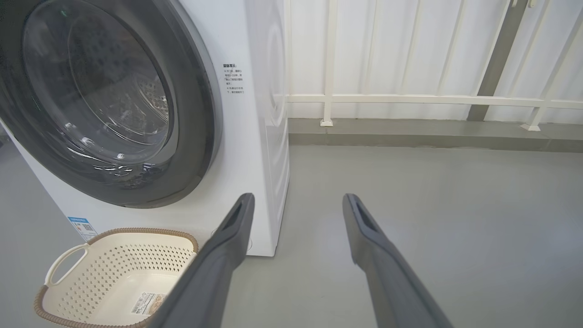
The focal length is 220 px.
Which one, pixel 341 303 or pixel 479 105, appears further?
pixel 479 105

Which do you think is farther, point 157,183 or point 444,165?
point 444,165

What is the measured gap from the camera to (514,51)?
96.1 cm

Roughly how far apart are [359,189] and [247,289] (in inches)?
19.93

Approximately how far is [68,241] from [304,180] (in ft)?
2.624

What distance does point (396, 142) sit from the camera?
109.8cm

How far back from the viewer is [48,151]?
1.434 feet

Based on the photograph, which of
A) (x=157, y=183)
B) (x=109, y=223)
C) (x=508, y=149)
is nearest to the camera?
(x=157, y=183)

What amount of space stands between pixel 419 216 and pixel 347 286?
350 mm

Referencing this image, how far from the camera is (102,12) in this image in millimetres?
331

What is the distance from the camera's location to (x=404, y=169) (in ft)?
3.079

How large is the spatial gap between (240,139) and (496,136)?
122.9cm

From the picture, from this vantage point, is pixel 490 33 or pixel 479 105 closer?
pixel 490 33

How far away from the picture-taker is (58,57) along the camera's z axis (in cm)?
39.9

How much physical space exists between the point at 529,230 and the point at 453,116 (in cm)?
75.4

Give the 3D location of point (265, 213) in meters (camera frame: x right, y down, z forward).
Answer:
(-0.055, 0.112, 0.491)

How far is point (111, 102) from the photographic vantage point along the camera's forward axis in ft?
1.413

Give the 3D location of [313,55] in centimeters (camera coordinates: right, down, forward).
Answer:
(10.6, -49.6, 104.3)

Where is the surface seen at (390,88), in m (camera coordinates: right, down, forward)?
(0.493, -0.365, 1.106)

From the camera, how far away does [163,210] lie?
1.705 feet

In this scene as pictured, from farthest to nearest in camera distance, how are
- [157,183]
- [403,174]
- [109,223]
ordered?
[403,174] > [109,223] > [157,183]

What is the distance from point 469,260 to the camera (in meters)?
0.556

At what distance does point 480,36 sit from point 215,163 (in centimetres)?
124.9
